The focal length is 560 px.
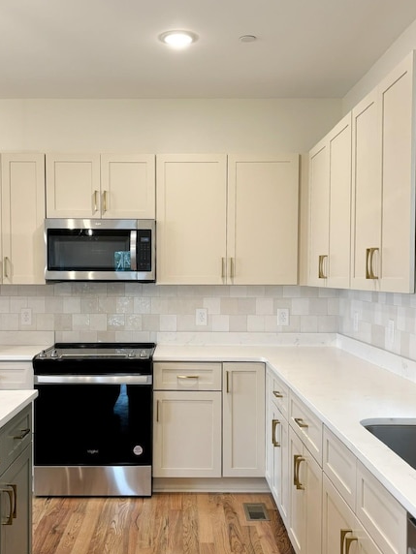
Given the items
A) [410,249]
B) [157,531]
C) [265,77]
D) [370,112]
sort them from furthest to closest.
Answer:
1. [265,77]
2. [157,531]
3. [370,112]
4. [410,249]

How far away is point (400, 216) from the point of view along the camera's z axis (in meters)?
2.13

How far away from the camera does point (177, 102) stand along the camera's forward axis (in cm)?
401

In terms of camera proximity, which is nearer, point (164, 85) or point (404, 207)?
point (404, 207)

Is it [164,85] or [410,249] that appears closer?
[410,249]

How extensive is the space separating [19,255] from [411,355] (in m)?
2.51

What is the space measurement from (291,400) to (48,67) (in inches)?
94.3

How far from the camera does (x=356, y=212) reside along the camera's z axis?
8.90 ft

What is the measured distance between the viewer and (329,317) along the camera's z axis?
4.13 m

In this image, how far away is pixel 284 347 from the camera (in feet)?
13.1

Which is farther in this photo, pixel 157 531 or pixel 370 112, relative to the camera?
pixel 157 531

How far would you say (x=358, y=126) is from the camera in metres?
2.68

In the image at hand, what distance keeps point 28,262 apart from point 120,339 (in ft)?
2.80

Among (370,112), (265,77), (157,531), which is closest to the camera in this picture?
(370,112)

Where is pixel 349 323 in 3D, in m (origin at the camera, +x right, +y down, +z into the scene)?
(0.97, 0.33, 3.89)

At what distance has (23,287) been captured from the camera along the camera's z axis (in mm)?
3988

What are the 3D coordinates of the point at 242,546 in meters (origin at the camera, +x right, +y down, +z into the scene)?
(0.18, 1.41, 2.86)

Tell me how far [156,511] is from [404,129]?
8.19 ft

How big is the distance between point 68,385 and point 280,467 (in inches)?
54.0

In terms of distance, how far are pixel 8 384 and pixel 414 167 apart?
269 centimetres

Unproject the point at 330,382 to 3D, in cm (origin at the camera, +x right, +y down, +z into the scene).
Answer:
(58, 50, 267)

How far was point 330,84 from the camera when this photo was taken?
3780 mm

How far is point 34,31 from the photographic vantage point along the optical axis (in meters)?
2.86
